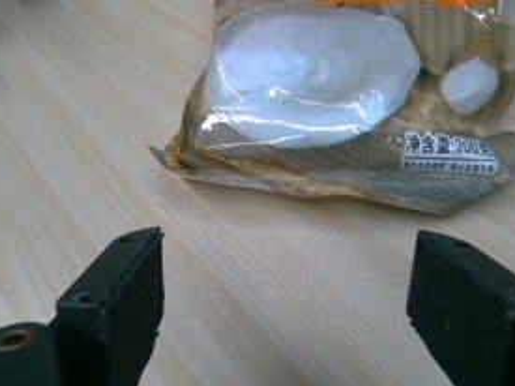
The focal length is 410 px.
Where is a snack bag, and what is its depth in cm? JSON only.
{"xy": [353, 94], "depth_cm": 16.2}
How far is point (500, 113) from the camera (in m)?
0.168
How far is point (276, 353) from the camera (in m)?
0.137
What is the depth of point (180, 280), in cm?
15.6
